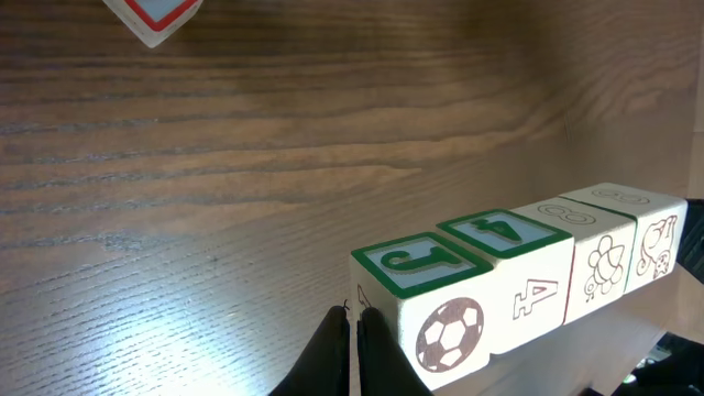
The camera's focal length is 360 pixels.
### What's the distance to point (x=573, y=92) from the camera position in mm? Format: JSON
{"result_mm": 386}

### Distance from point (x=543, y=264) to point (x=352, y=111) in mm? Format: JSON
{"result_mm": 167}

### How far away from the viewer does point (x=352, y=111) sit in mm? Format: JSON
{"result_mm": 238}

